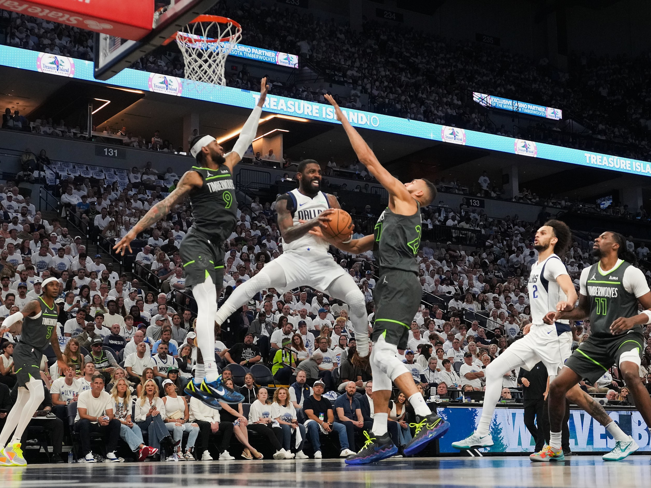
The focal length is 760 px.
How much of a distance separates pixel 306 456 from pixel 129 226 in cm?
964

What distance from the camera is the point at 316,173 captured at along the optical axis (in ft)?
25.4

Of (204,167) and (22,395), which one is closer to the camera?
(204,167)

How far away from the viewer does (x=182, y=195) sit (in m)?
7.12

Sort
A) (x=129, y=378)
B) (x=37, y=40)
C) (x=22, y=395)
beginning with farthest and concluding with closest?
(x=37, y=40) > (x=129, y=378) > (x=22, y=395)

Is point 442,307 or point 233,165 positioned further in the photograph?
point 442,307

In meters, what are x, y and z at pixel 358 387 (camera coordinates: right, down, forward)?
(0.61, 2.68, 14.15)

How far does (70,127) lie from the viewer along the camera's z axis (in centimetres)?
2763

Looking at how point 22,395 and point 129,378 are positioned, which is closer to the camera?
point 22,395

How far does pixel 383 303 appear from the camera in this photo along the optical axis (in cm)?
706

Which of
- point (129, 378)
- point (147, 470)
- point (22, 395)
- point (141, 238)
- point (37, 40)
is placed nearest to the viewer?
point (147, 470)

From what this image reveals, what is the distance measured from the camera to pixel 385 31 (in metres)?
37.9

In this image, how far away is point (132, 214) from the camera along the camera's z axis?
68.7 feet

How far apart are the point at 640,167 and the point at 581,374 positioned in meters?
31.7

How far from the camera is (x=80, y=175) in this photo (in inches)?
932

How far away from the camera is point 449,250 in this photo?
28.9 meters

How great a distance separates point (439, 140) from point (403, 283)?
26187mm

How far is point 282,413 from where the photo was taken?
1290 centimetres

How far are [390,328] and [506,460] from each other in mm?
2787

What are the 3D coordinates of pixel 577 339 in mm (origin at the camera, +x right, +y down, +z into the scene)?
(5987, 2274, 18018)

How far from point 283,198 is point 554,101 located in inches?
1369

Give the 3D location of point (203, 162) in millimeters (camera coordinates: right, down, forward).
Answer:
(-1221, -813, 7563)

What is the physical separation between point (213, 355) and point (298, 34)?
2849 cm
